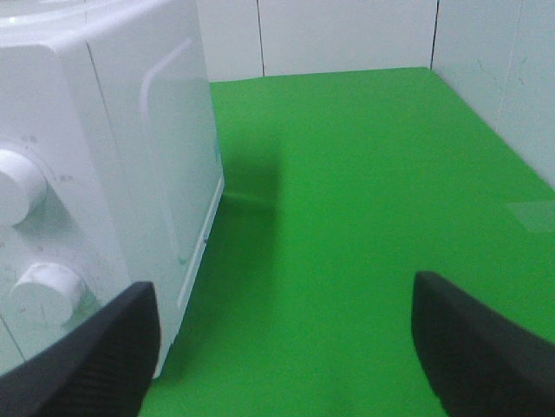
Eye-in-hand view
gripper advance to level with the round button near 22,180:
4.2 in
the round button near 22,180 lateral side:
left
